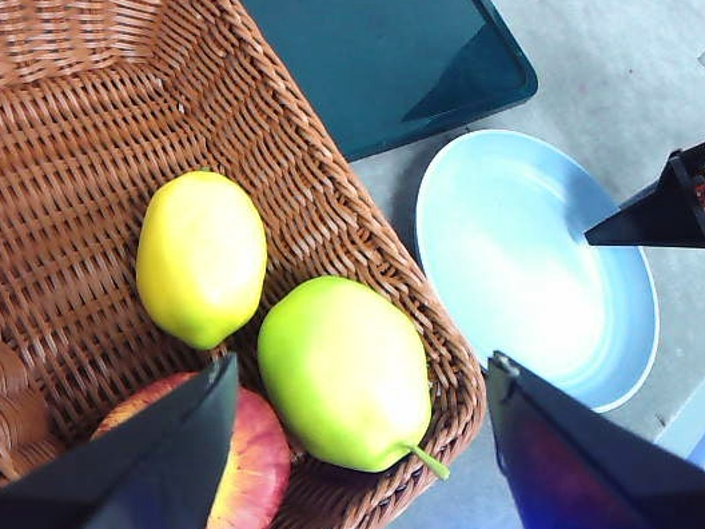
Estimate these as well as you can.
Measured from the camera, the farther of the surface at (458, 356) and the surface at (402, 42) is the surface at (402, 42).
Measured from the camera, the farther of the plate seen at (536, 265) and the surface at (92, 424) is the plate seen at (536, 265).
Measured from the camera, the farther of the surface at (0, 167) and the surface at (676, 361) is the surface at (676, 361).
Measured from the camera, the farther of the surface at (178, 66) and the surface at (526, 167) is the surface at (526, 167).
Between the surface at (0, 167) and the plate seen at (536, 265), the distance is 32.7 cm.
